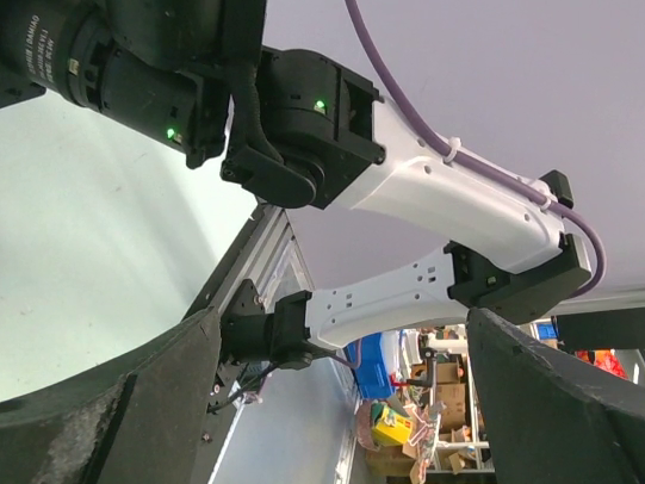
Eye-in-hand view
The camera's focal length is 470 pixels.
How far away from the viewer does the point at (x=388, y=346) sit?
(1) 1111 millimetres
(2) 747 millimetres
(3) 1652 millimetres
(1) 1111 millimetres
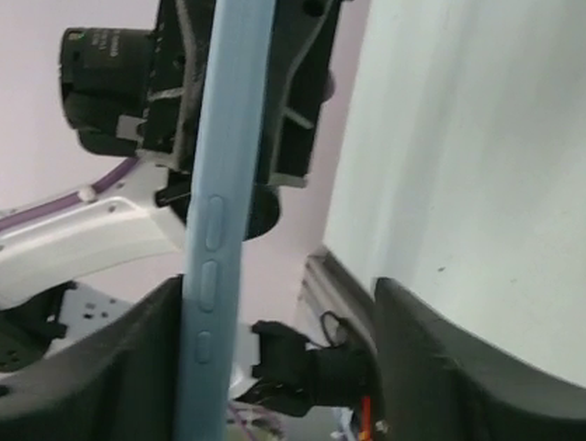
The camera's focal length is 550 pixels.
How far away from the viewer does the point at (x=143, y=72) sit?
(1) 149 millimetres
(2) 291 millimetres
(2) 291 millimetres
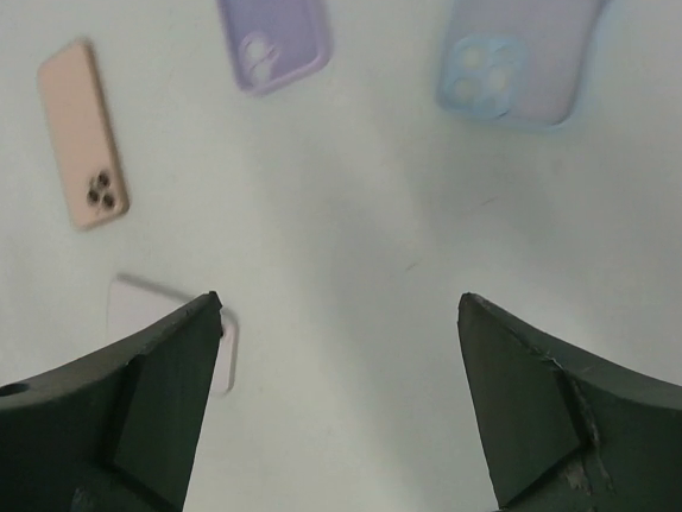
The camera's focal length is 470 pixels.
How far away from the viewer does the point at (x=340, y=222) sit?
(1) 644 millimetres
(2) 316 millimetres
(2) 316 millimetres
